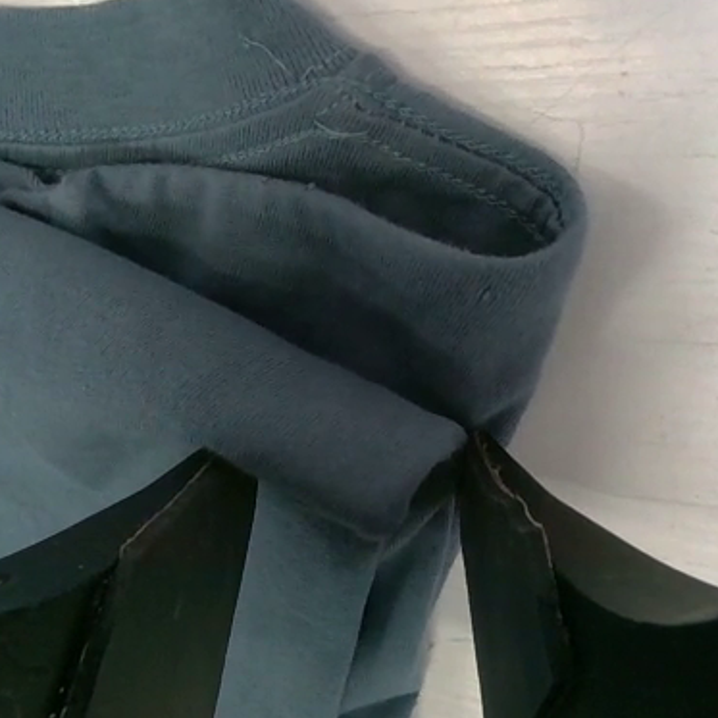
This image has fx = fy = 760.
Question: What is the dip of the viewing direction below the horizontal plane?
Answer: about 57°

